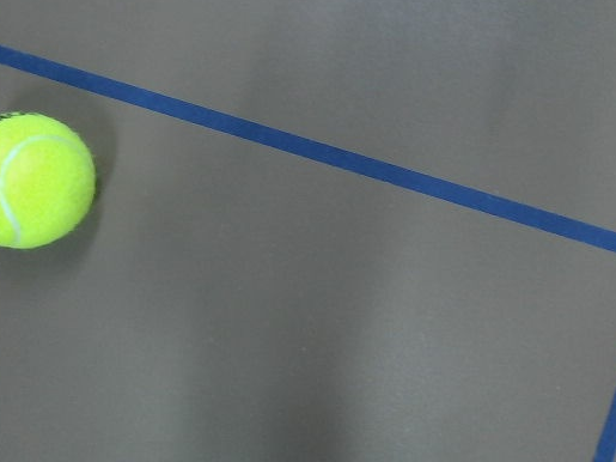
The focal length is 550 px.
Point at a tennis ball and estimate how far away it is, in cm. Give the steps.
Location: (18, 171)
Endpoints: (8, 245), (28, 113)
Size in the image = √((28 − 8)² + (245 − 113)²) = 134 px
Real size ≈ 6.5 cm
Depth = focal length × real size ÷ size in the image = 550 × 6.5 ÷ 134 = 26.7 cm
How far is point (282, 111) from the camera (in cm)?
30.4
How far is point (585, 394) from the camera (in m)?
0.294
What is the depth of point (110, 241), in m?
0.314
